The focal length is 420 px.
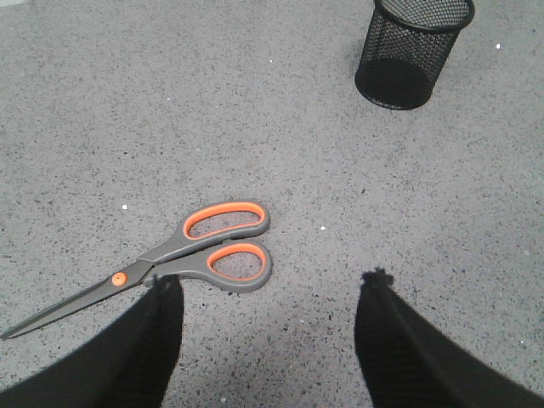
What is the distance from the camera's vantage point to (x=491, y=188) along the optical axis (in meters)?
0.382

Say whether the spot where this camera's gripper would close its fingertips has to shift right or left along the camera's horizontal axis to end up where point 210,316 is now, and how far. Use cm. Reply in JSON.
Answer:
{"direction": "left", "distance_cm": 4.4}

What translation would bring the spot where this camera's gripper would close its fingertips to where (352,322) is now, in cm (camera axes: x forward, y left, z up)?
(18.7, -5.8, -6.5)

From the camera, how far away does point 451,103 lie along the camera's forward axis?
1.453 feet

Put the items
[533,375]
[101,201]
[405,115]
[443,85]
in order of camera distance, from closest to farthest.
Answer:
[533,375] < [101,201] < [405,115] < [443,85]

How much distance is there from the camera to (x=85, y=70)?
43.8cm

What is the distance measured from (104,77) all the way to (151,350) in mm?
405

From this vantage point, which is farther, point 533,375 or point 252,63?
point 252,63

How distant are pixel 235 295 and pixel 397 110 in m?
0.253

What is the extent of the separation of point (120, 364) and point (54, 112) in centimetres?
38.9

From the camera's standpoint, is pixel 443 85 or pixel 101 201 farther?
pixel 443 85

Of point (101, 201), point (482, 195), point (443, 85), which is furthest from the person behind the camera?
point (443, 85)

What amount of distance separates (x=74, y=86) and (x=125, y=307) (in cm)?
24.2

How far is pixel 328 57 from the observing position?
0.477 m

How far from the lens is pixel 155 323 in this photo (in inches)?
3.45

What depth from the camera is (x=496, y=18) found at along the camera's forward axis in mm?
541

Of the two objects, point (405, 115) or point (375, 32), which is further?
point (405, 115)

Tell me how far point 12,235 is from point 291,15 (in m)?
0.387

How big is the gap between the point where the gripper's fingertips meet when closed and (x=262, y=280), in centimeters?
19.5

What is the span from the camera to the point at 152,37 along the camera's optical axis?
47.7 centimetres

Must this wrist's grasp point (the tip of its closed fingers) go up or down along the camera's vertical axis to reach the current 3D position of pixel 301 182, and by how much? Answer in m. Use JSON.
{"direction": "up", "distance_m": 0.037}

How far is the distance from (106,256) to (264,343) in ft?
0.447

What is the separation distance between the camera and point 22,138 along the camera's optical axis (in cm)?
38.0

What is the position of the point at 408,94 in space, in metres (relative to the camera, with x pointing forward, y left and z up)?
(0.414, -0.134, 0.091)

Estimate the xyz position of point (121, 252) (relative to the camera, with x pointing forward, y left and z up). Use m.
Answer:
(0.323, 0.116, -0.050)

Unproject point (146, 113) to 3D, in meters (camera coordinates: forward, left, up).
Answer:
(0.409, 0.122, 0.072)

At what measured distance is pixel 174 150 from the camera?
385 millimetres
